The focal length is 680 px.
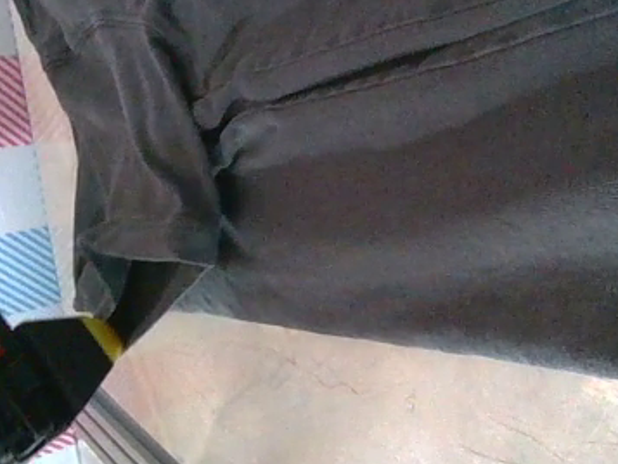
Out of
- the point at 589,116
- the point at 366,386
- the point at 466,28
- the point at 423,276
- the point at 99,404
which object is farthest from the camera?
the point at 99,404

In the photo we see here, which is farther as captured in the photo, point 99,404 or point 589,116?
point 99,404

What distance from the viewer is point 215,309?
0.408 metres

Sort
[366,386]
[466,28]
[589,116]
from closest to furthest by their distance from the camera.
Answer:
[589,116] < [466,28] < [366,386]

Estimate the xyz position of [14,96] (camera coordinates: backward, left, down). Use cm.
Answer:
(-70.8, 29.2, -13.5)

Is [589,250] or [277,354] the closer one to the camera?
[589,250]

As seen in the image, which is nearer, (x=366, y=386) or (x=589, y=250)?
(x=589, y=250)

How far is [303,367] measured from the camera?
0.352 meters

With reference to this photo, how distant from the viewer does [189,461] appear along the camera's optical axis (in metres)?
0.515

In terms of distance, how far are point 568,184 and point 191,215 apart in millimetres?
206

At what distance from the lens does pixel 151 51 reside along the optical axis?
363 millimetres

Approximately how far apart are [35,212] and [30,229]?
0.019 meters

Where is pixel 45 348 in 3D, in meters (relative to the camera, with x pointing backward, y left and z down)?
(-0.373, 0.141, 0.063)

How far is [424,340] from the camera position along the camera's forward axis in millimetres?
266

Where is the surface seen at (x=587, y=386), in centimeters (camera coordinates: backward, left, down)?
(-21.0, -9.0, 5.0)

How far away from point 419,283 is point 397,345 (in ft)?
0.114

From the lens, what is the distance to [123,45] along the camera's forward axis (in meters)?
0.384

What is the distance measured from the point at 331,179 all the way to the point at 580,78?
12.7 cm

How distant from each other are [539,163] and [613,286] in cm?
4.4

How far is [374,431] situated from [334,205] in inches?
4.23

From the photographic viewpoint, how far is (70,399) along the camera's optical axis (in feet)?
1.201

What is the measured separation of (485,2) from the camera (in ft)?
0.701

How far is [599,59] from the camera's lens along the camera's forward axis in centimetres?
18.6
